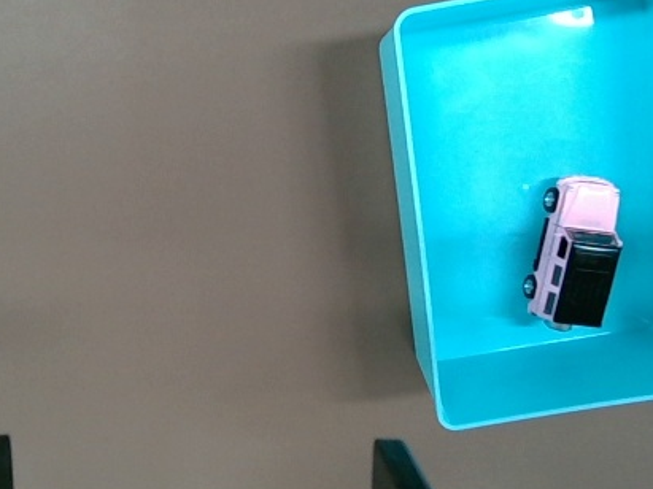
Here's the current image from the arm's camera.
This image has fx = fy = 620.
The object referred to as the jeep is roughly 0.130 m long.
